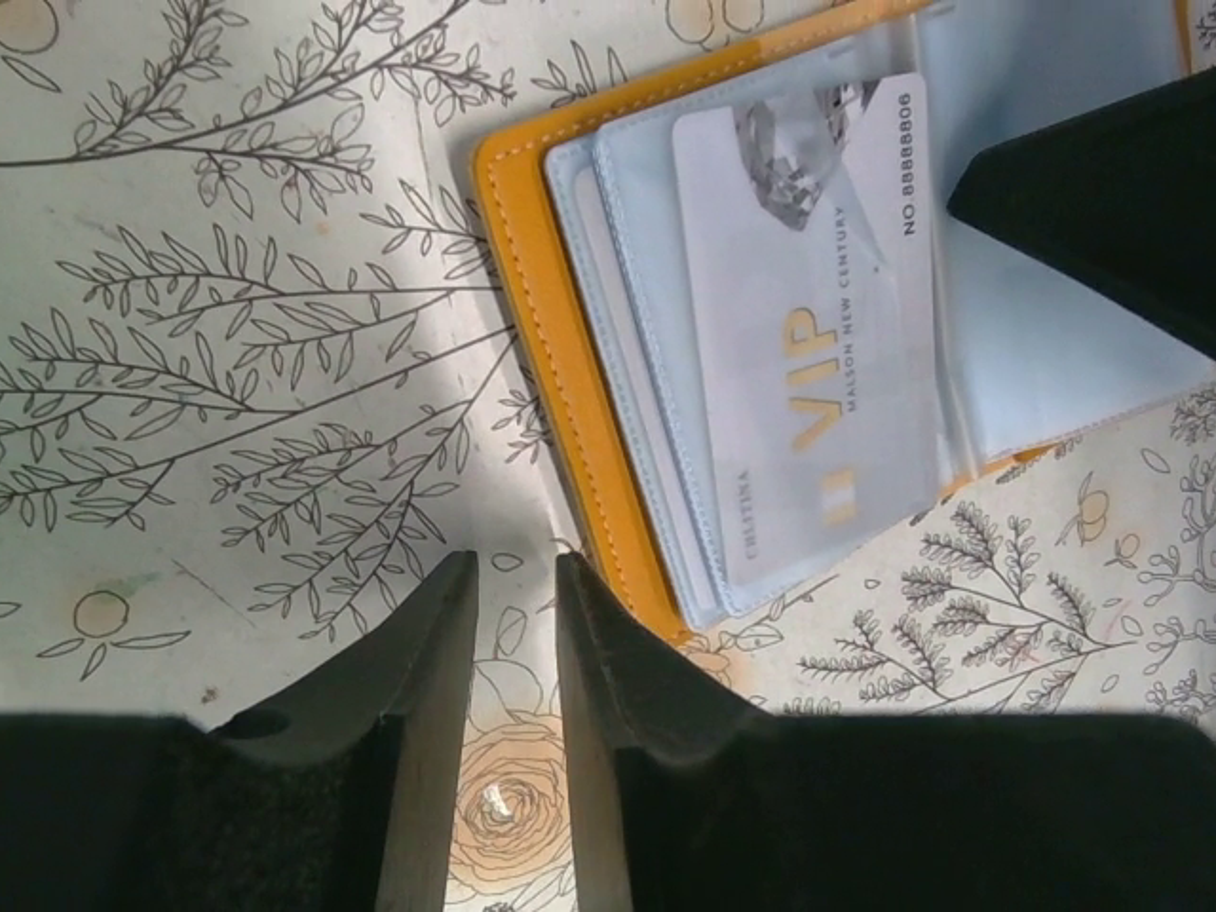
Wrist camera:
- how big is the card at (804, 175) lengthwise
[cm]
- Approx. 9.1 centimeters
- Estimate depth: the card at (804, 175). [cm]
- Approx. 14.2 centimeters
